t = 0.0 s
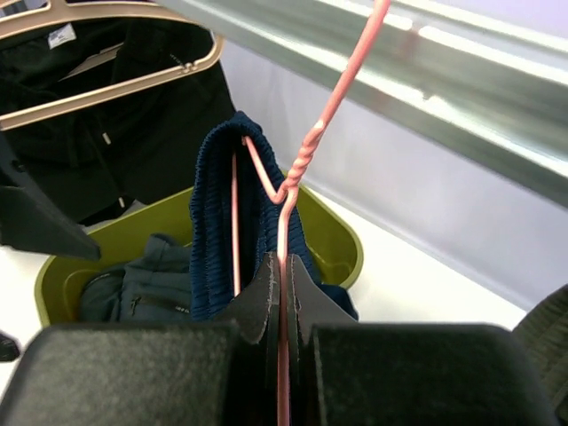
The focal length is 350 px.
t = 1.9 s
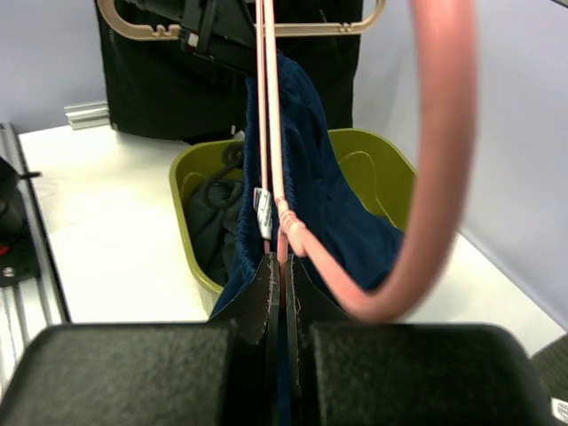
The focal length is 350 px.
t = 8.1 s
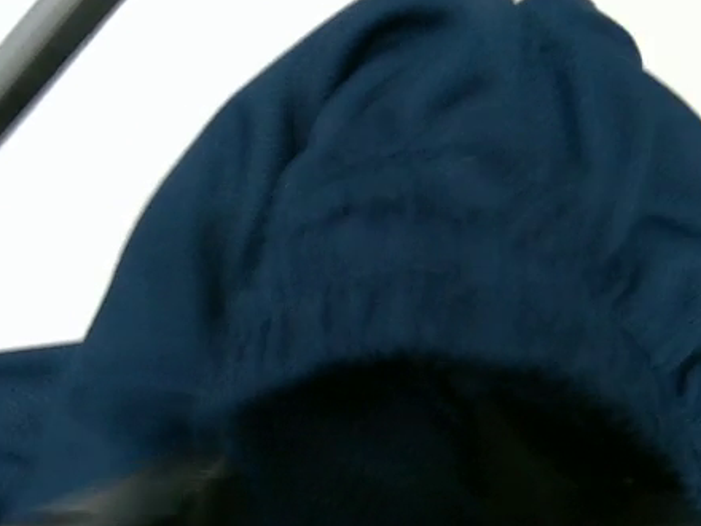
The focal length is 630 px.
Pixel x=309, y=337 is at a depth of 4.0 inches.
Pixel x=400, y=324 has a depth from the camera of 3.9 inches.
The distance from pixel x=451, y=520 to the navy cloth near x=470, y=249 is 2.4 inches.
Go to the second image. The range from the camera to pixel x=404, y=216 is 23.8 inches.
